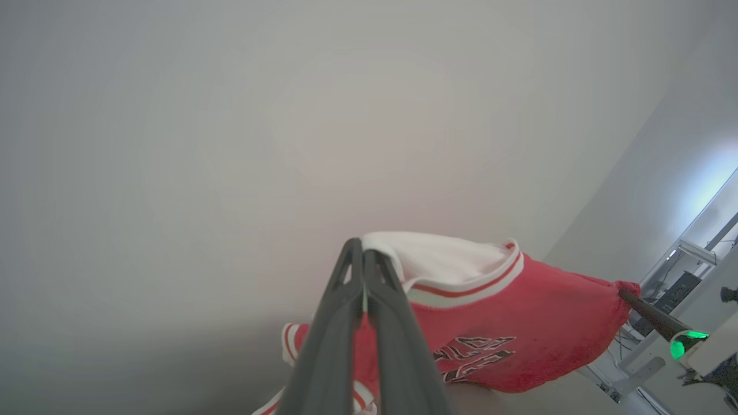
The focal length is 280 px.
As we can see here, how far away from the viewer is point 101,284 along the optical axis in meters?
0.283

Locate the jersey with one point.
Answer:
[518,322]

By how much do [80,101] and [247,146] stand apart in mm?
131

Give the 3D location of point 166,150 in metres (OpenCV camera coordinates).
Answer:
(-0.179, -0.040, 0.250)

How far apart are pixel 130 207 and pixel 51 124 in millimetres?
88

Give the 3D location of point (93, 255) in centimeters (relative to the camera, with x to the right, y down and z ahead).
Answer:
(-27.0, 5.9, 26.9)

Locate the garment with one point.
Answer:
(547, 322)

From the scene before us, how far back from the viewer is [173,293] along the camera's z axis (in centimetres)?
31.0

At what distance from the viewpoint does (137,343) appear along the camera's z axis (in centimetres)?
32.2

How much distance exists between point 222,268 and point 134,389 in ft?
0.733

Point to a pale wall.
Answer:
(230, 116)

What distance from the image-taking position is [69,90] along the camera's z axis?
0.704 feet

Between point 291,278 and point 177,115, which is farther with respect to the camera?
point 291,278

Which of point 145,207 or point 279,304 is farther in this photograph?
point 279,304

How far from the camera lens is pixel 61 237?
0.254 meters

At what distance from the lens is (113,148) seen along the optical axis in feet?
0.777

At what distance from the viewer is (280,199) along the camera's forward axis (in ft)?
0.998

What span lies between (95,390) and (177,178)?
312 millimetres

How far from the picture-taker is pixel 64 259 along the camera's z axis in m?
0.262
